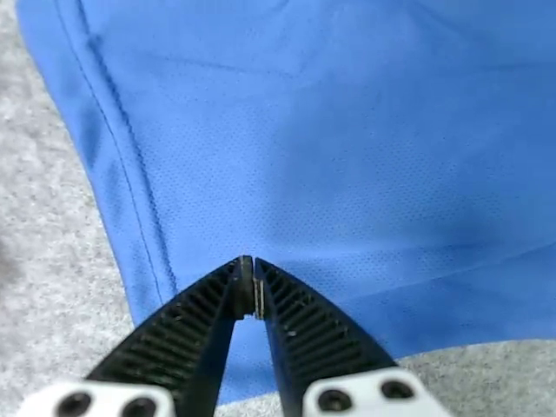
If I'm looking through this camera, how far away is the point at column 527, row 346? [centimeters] 17.1 centimetres.
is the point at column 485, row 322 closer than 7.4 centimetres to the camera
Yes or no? No.
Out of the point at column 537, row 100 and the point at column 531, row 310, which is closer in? The point at column 537, row 100.
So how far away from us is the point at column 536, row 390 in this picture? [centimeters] 18.0 centimetres.
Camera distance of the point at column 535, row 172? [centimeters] 14.5 centimetres.
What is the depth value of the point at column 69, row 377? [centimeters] 17.6 centimetres.
